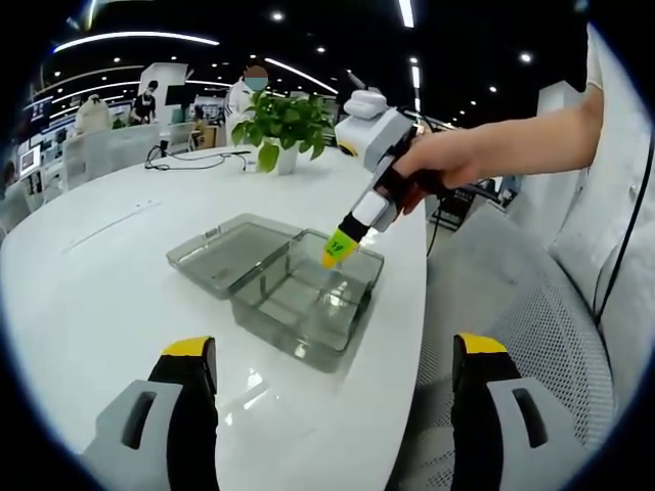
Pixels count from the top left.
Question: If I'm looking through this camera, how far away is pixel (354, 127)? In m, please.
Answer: 0.20 m

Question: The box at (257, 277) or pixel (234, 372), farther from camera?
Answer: The box at (257, 277)

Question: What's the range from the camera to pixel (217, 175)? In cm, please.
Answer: 59 cm

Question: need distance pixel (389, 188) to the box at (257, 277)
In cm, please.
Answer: 16 cm

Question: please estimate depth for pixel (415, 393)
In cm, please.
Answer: 17 cm

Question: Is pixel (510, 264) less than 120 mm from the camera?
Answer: No

